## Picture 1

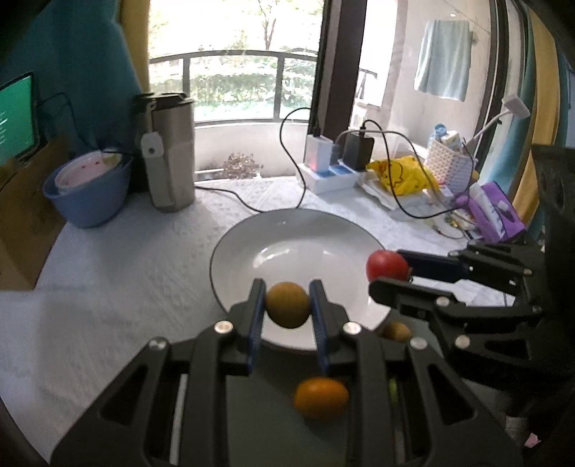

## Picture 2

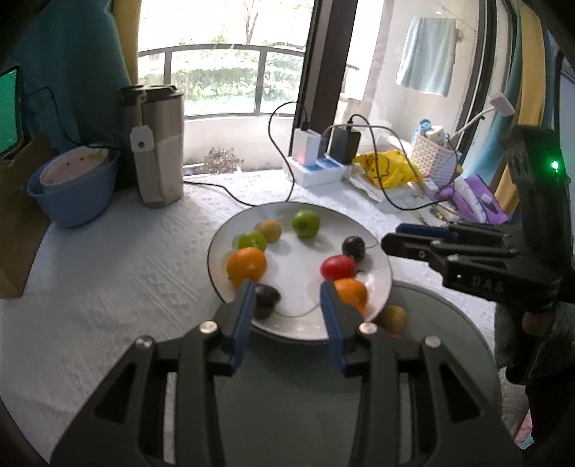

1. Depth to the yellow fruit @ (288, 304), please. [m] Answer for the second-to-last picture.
Approx. 0.102 m.
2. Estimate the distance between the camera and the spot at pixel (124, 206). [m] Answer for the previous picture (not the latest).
Approx. 0.284 m.
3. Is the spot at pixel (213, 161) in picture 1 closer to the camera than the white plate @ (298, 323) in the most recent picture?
No.
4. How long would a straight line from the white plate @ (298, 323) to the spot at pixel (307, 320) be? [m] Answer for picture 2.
Approx. 0.008 m.
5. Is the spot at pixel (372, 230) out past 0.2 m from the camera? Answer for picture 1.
Yes.
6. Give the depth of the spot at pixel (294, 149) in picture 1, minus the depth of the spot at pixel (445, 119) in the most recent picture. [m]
0.750 m.
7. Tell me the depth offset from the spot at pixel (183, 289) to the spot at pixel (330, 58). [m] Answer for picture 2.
Approx. 0.146 m.
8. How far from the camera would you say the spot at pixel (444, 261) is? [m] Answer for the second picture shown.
Approx. 0.111 m.
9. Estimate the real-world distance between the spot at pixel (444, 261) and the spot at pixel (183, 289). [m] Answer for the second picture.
Approx. 0.215 m.
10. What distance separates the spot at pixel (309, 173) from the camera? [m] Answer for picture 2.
Approx. 0.354 m.
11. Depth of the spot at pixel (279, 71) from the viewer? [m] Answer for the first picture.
Approx. 1.476 m.
